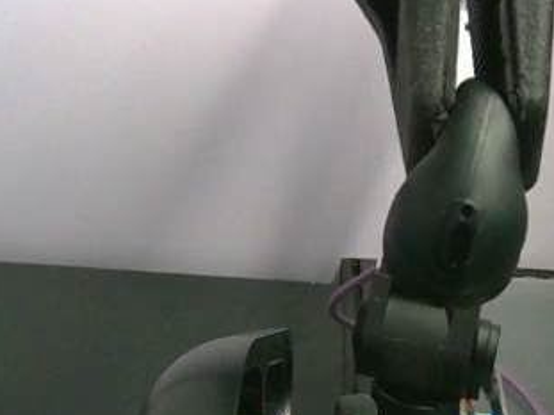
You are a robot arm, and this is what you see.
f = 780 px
**dist the surface at (419, 357) to the surface at (535, 98) in centimetres? Reply in plain English.**
About 39.8 centimetres apart.

**I want to know how far the surface at (293, 139) is from the surface at (161, 95). [centimetres] Reply in plain English.**
About 13.8 centimetres, straight-line.

**Say how far the surface at (130, 310) is from the surface at (298, 59). [centimetres] Reply in plain English.**
Straight line: 28.3 centimetres.

